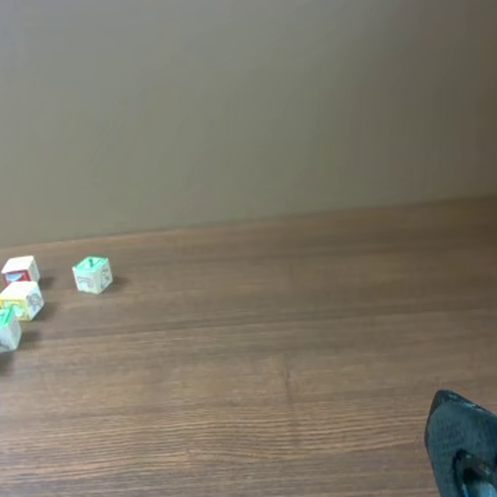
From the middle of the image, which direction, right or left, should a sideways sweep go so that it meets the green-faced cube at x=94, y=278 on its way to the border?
left
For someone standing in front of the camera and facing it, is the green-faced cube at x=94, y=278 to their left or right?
right
